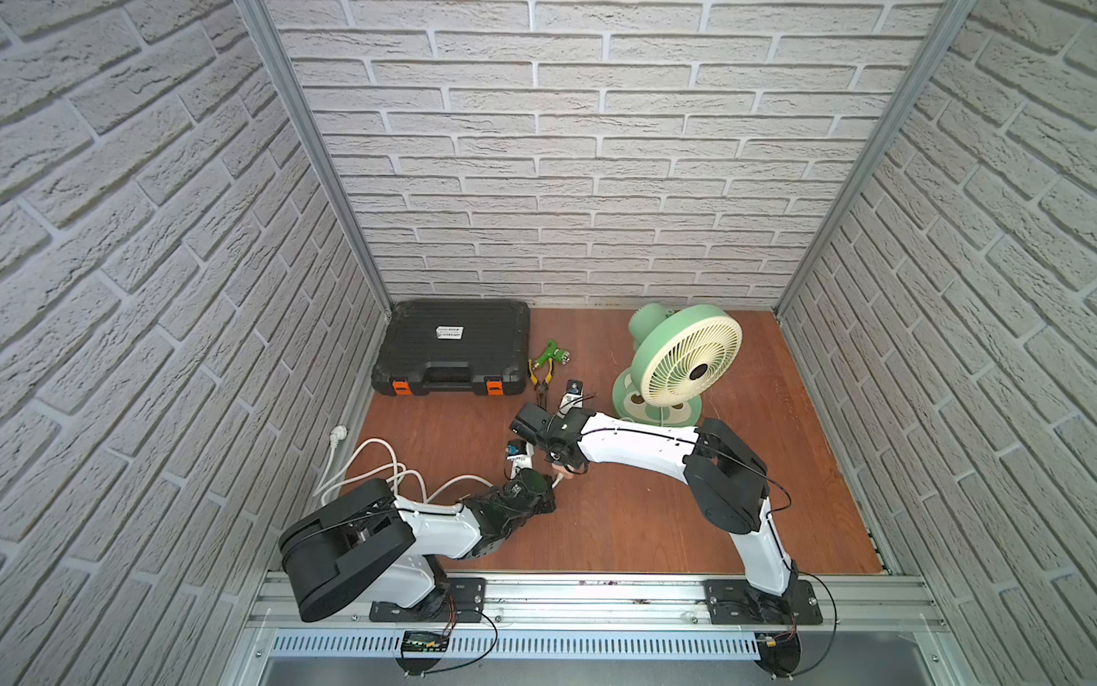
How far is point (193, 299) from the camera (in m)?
0.603
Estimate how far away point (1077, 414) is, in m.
0.538
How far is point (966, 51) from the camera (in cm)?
69.8
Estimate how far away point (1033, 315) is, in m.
0.588
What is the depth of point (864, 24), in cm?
73.0
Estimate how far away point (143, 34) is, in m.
0.527
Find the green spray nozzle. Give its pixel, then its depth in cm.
(552, 350), 109.4 cm
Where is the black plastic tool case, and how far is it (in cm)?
(437, 346), 105.8 cm
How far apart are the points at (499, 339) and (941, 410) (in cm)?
90.8
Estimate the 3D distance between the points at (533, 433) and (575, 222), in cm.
57.9
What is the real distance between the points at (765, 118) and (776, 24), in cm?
16.5
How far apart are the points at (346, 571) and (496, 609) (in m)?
0.414
